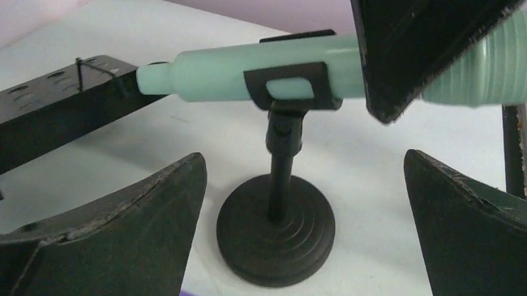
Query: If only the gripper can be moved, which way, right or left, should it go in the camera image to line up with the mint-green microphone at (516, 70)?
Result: right
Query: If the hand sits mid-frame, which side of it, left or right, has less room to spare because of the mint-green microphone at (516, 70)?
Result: right
